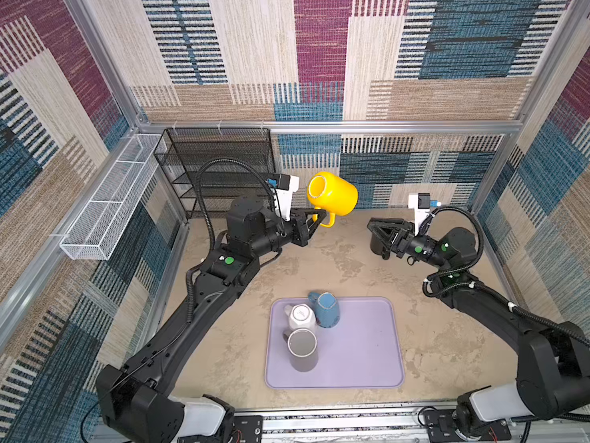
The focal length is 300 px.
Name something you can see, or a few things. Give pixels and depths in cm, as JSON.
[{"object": "white wire mesh basket", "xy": [95, 233], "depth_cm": 71.6}, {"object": "white pink mug", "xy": [301, 315], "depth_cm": 83.2}, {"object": "black wire mesh shelf", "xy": [204, 168], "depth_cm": 53.9}, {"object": "teal dotted floral mug", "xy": [325, 305], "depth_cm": 85.3}, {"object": "grey mug", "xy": [301, 343], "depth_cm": 78.0}]
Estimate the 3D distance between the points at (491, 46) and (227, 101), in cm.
74.9
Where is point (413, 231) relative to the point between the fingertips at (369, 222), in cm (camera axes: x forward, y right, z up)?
-4.9, 8.9, -2.4
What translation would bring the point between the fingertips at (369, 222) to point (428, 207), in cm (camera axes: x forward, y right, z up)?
-5.9, 11.8, 2.9
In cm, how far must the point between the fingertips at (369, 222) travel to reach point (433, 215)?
14.2
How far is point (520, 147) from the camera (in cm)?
99.1
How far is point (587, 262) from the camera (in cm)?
74.7
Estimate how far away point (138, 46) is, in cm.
79.2
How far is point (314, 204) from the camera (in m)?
0.66
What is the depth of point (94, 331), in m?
0.77
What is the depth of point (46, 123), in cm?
64.1
